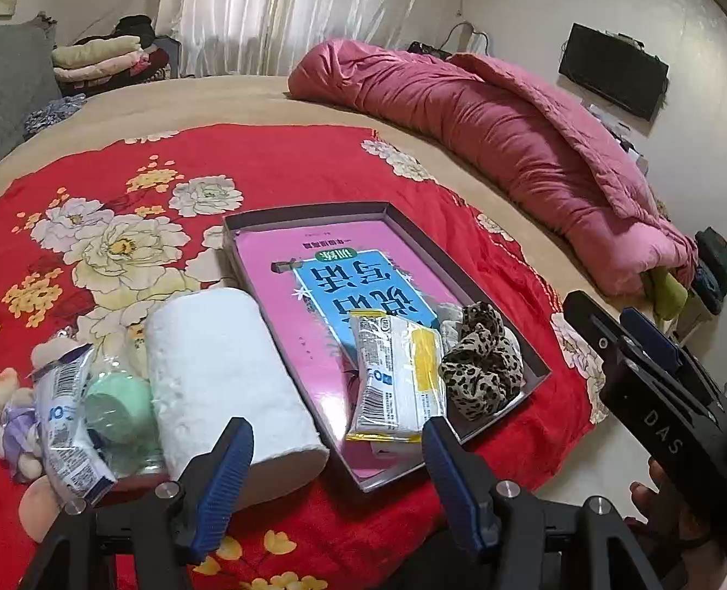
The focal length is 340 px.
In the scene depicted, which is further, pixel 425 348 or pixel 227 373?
pixel 425 348

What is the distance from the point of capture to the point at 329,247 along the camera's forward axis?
38.2 centimetres

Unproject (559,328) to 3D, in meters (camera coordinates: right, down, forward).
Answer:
(0.268, 0.037, 0.399)

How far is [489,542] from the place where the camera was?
0.06m

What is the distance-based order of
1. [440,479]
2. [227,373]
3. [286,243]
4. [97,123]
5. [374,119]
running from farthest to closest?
[374,119]
[97,123]
[286,243]
[227,373]
[440,479]

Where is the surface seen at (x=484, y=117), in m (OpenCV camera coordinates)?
(0.308, -0.457, 0.726)

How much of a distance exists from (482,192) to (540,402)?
54.4 centimetres

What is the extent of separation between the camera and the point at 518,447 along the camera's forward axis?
24.7cm

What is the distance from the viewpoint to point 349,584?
0.538 ft

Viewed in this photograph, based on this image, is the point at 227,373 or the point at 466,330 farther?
the point at 466,330

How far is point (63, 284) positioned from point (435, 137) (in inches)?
38.54

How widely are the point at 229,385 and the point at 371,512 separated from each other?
127 millimetres

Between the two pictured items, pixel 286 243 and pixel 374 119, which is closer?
pixel 286 243

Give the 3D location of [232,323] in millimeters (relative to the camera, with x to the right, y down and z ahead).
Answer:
(-79, 16, 192)

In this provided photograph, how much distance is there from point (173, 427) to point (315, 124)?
32.94 inches

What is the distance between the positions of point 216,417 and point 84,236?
1.225 ft

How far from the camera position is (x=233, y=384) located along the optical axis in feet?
0.52

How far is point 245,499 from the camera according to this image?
16.1 centimetres

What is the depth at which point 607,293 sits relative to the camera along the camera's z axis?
0.52 meters

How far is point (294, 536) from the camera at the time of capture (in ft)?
0.55

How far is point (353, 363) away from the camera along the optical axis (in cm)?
27.3

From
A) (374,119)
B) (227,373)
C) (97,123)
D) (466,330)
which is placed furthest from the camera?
(374,119)

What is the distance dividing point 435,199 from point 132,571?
0.62 meters
